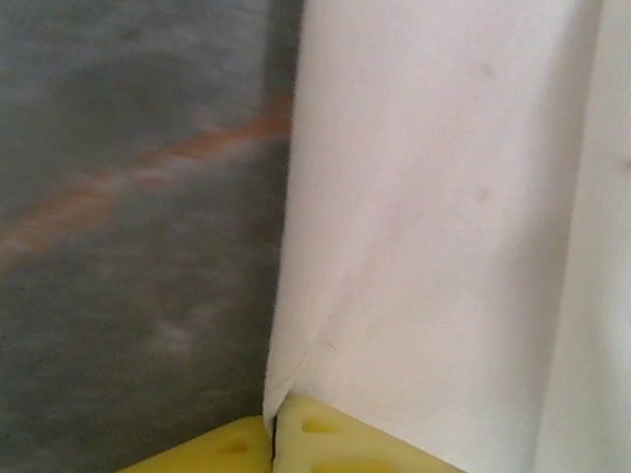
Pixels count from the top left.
I want to know how far the point at 372,101 is from the point at 141,317. Report lengths in centimeters.
Approximately 4.8 cm
The point at 119,93 — depth, in centimeters?
Approximately 7.3 cm
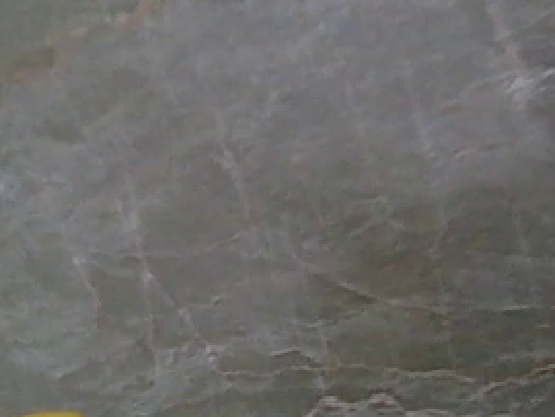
I want to know how far the point at 33,56 is from the point at 469,399. Report lengths in centimeters.
Approximately 9.7 cm
The point at 525,27 — depth, in centimeters?
Approximately 11.7 cm
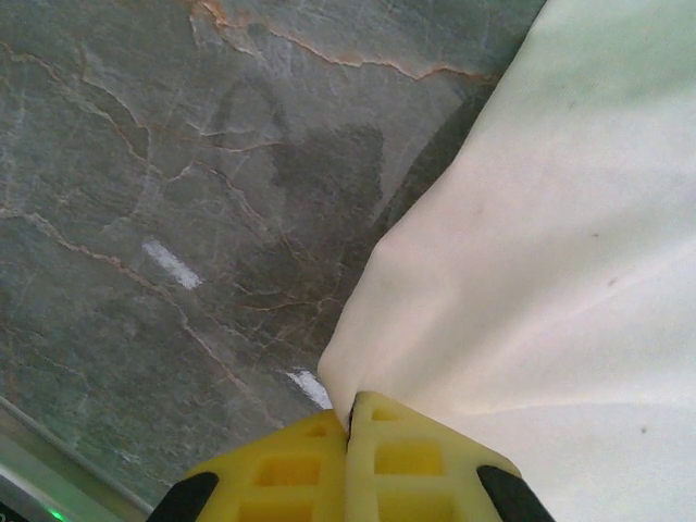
I want to know how far the point at 196,456 is from the point at 671,178. Report lengths in centimeters.
Approximately 16.0 cm
The point at 87,396 — depth, in centimeters?
Approximately 12.7 cm
